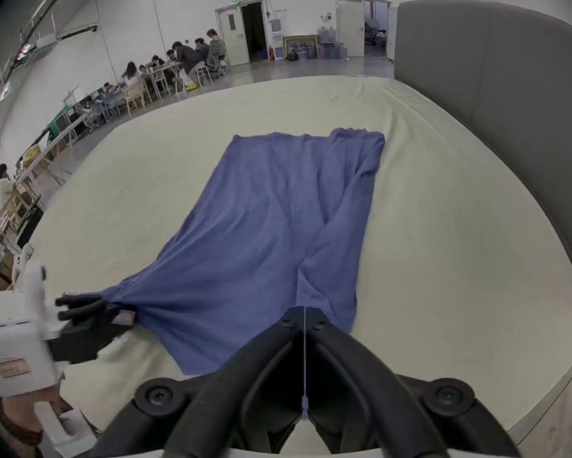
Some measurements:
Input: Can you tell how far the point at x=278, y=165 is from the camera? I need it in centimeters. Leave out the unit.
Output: 43.7
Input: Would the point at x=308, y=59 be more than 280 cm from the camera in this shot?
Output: Yes
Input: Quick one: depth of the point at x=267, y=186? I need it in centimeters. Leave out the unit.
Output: 39.9
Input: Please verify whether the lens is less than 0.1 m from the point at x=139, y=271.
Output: No
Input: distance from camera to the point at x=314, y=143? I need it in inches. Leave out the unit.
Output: 18.6
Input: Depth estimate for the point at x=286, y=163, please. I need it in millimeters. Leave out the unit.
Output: 437
